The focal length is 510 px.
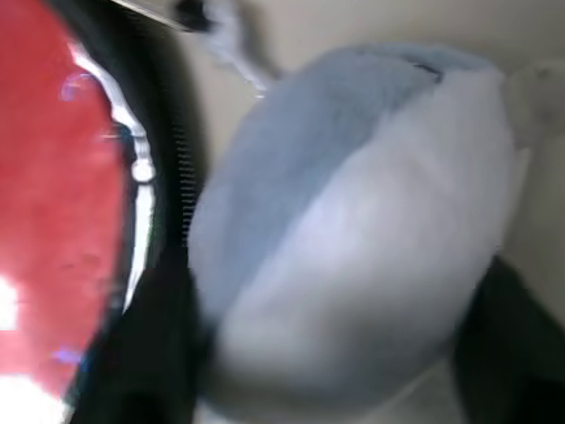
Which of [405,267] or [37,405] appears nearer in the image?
[405,267]

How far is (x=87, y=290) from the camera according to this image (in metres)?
0.133

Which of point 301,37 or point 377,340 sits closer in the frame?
point 377,340

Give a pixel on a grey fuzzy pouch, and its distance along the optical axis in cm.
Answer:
[355,212], 7.9 cm

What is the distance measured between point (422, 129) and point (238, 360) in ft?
0.164

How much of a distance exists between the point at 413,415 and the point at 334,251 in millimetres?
76

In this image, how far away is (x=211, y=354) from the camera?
0.303ft

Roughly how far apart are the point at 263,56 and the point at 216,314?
0.241ft

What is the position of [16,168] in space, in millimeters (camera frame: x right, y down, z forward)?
(-68, -11, 131)

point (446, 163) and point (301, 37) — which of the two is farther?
point (301, 37)

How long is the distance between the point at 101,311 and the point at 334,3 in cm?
10.0

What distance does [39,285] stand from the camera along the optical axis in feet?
0.441

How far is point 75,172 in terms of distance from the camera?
12.8 centimetres

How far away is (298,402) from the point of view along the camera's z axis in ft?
0.300

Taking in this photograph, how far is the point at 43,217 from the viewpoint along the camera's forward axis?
5.16 inches

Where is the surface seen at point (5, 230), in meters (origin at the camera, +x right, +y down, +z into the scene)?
(-0.073, 0.005, 0.134)

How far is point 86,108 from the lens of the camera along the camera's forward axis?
0.127 m

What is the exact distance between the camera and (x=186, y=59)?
0.132m
